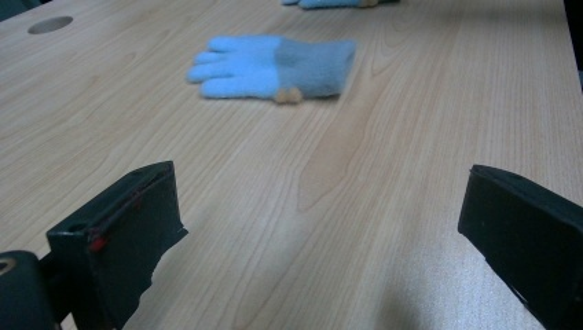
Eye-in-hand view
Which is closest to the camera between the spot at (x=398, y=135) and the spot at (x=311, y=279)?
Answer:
The spot at (x=311, y=279)
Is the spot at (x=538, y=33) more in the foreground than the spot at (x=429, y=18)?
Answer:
Yes
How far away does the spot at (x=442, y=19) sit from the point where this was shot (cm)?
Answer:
27.3 centimeters
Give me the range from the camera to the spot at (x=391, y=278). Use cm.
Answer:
12.2 centimeters
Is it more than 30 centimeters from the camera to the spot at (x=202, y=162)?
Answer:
No
